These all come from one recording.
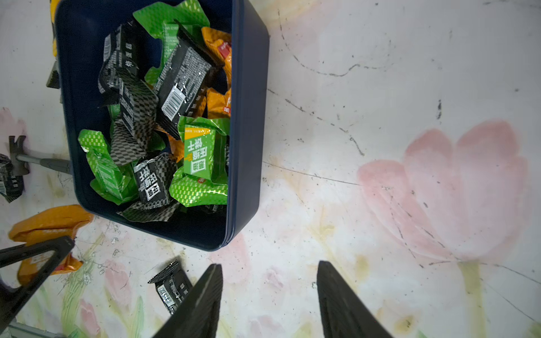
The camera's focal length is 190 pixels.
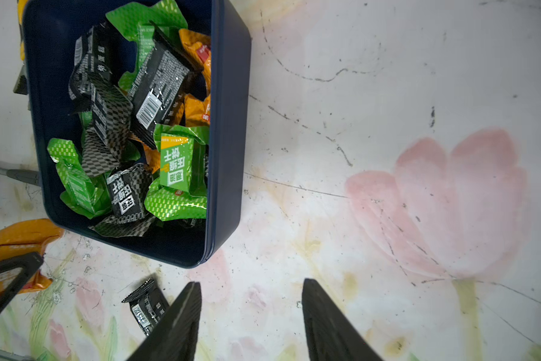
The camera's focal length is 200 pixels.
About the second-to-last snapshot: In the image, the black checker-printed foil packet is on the left.
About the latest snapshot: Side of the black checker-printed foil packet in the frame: left.
